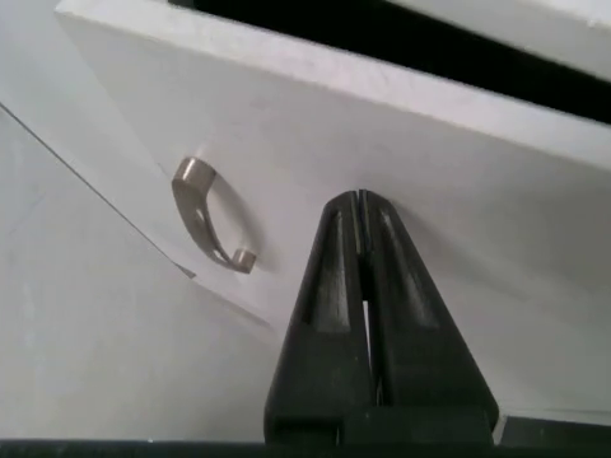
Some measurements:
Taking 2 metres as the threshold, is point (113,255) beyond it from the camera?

No.

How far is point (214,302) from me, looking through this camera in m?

0.911 metres.

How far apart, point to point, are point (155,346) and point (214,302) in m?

0.151 metres.

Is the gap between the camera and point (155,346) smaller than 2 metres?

Yes.

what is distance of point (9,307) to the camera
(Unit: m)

0.971 metres.

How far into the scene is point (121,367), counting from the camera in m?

0.894 metres.

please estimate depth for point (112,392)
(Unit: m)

0.884 metres.

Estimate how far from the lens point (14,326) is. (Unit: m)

0.954 metres.

